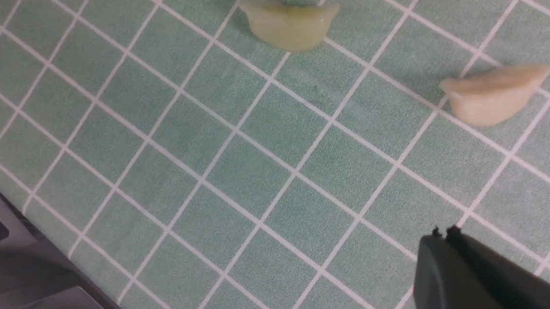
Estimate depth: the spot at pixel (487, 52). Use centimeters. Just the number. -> 26.0
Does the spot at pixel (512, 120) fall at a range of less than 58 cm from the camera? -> yes
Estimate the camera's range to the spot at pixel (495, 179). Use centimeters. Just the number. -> 25.3
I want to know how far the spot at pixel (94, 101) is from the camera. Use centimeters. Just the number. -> 31.1
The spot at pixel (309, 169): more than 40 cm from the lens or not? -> no
